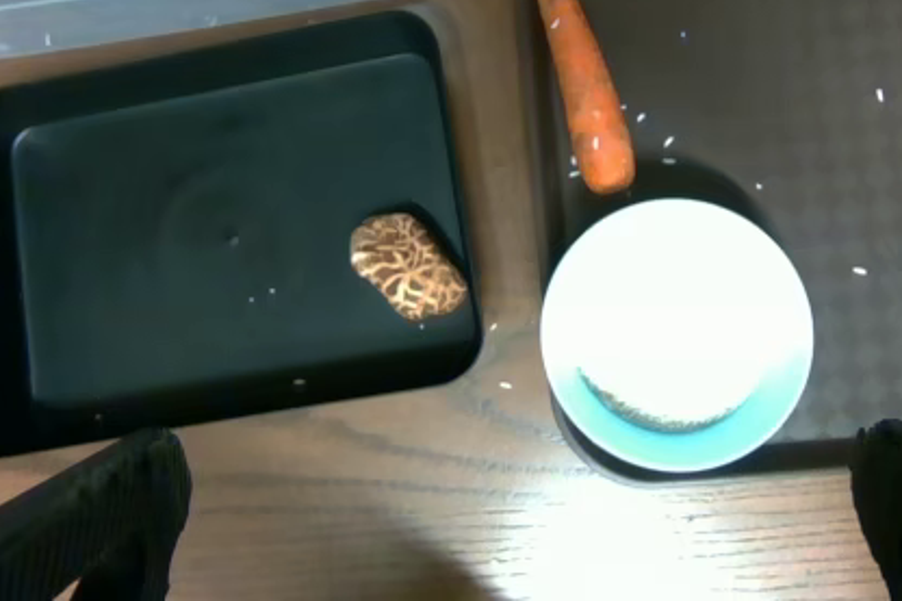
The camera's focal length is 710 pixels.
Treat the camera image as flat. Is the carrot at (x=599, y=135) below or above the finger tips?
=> above
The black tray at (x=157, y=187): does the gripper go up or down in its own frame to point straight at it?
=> down
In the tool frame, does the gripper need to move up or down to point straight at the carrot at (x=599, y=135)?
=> down
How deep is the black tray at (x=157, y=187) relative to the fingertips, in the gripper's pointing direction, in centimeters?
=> 28.3 centimeters
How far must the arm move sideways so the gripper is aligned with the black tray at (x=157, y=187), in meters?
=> 0.201 meters left
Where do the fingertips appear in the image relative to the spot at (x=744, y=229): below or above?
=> below
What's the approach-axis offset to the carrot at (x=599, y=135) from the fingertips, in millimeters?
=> 256 millimeters
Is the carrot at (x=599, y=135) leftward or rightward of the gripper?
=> right
